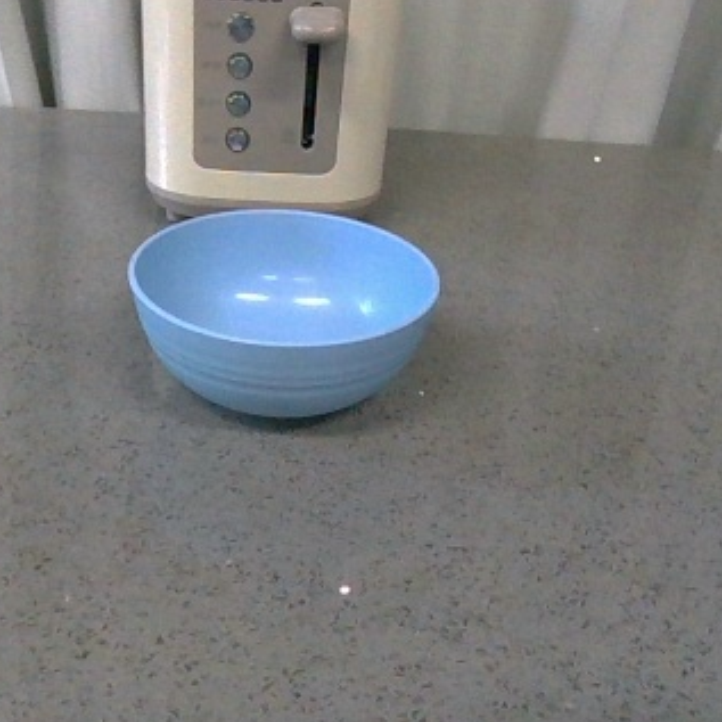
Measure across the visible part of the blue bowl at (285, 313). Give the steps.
Actual size: about 11.8 cm
Opposite edges: (137, 314), (429, 314)
Apparent size = 429 - 137 = 292 px
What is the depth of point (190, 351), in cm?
36.7
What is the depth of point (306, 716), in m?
0.26
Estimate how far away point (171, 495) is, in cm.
34.6
